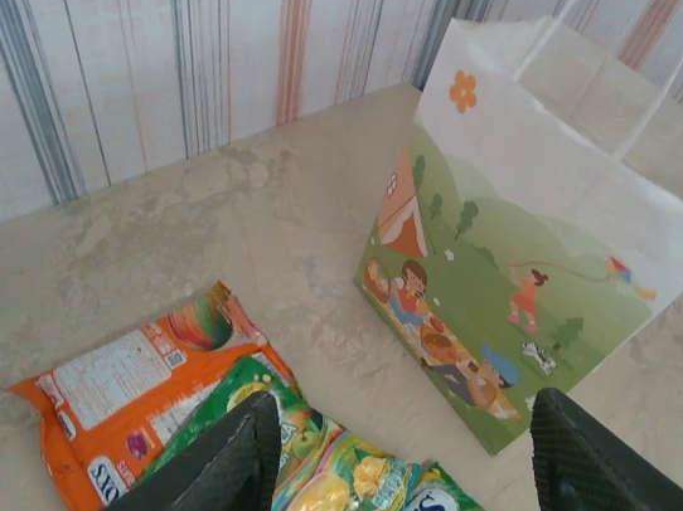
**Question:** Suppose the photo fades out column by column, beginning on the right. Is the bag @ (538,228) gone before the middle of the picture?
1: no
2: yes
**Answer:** 2: yes

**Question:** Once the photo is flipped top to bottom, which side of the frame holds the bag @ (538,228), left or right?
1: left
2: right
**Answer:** 2: right

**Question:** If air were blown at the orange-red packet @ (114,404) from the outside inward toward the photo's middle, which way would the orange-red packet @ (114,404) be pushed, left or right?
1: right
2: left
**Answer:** 1: right

